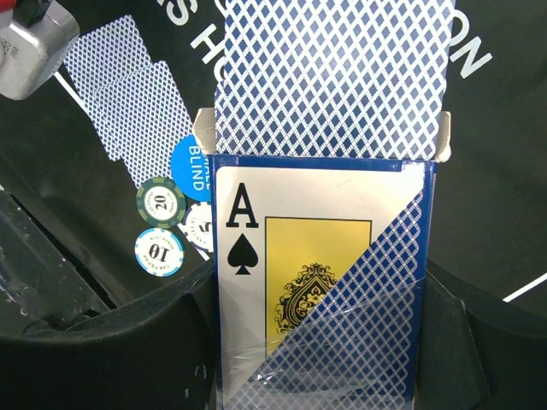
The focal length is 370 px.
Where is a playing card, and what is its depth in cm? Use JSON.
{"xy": [307, 209], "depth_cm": 10.7}
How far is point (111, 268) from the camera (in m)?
0.301
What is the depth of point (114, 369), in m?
0.065
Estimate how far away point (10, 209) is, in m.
0.302
